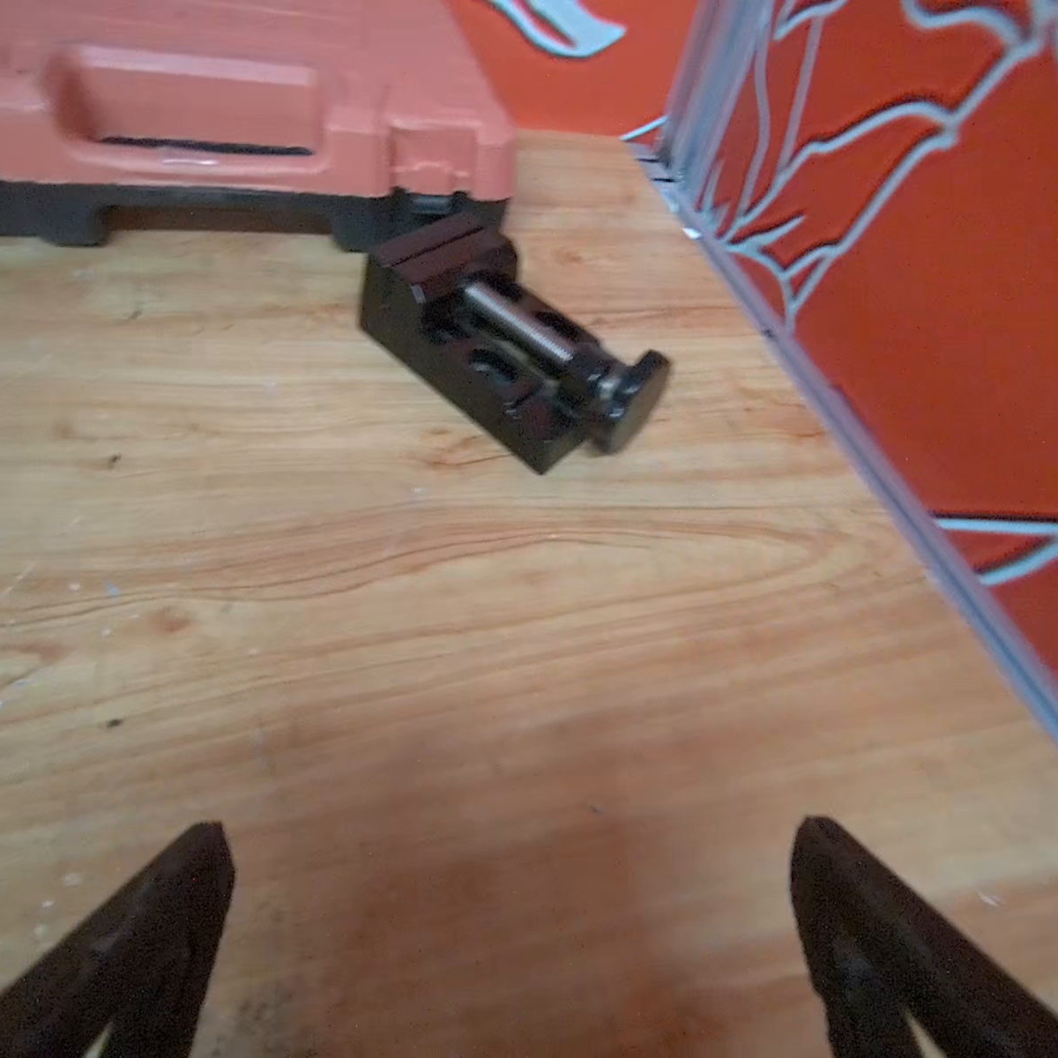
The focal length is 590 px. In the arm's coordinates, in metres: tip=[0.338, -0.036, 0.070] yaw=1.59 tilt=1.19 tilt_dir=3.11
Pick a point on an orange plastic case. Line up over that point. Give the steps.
Orange plastic case: at (142, 101)
Going straight down, the gripper lands at: (481, 926)
Offset right in the image ≈ -0.171 m
Offset up in the image ≈ 0.278 m
Image right, in the arm's axes = (cos(yaw), sin(yaw)) = (cos(1.59), sin(1.59)) = (-0.019, 1.000)
Image up, in the arm's axes = (-sin(yaw), cos(yaw)) = (-1.000, -0.019)
Move = offset right × image right + offset up × image up = -0.171 × (-0.019, 1.000) + 0.278 × (-1.000, -0.019) = (-0.275, -0.176) m
Goal = tip + move = (0.338, -0.036) + (-0.275, -0.176) = (0.063, -0.212) m
Distance to move = √((-0.275)² + (-0.176)²) = 0.326 m
Already lined up (within 0.02 m)? 0.326 ≥ 0.02, so no
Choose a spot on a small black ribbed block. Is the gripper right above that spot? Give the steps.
Small black ribbed block: at (508, 353)
Going straight down, the gripper lands at: (481, 926)
Offset right in the image ≈ 0.000 m
Offset up in the image ≈ 0.179 m
Image right, in the arm's axes = (cos(yaw), sin(yaw)) = (cos(1.59), sin(1.59)) = (-0.019, 1.000)
Image up, in the arm's axes = (-sin(yaw), cos(yaw)) = (-1.000, -0.019)
Move = offset right × image right + offset up × image up = 0.000 × (-0.019, 1.000) + 0.179 × (-1.000, -0.019) = (-0.179, -0.003) m
Goal = tip + move = (0.338, -0.036) + (-0.179, -0.003) = (0.159, -0.039) m
Distance to move = √((-0.179)² + (-0.003)²) = 0.179 m
Lined up (within 0.02 m)? 0.179 ≥ 0.02, so no
